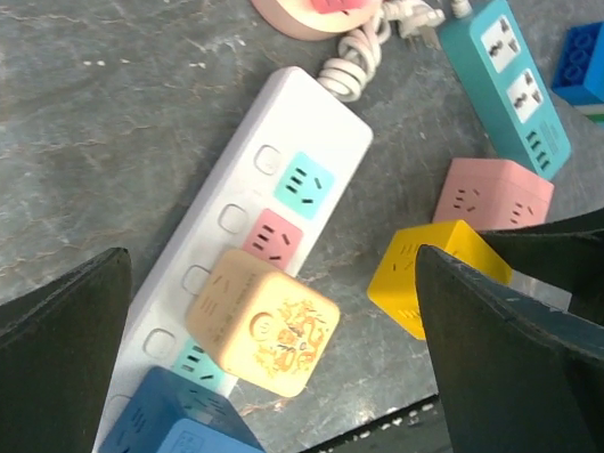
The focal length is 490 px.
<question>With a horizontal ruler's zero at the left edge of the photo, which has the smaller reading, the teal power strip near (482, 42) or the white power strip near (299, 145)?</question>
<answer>The white power strip.</answer>
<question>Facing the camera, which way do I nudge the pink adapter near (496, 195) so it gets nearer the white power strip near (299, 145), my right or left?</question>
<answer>Right.</answer>
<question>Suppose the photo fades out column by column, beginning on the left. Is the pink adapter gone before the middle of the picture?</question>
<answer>No.</answer>
